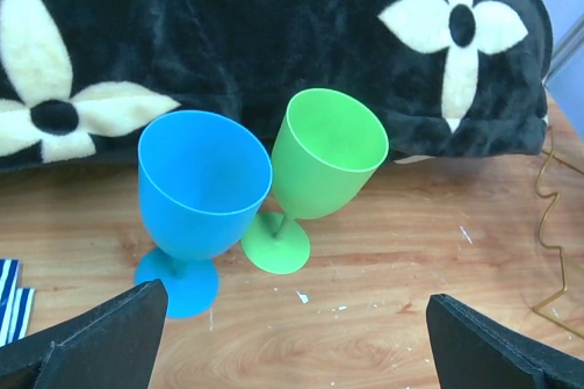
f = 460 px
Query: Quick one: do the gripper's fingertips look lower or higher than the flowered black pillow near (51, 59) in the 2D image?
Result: The gripper's fingertips are lower in the 2D image.
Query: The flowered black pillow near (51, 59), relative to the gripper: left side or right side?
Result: Left, no doubt.
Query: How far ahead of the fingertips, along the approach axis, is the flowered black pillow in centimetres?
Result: Roughly 20.5 centimetres ahead of the tips.
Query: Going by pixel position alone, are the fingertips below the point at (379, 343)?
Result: No.
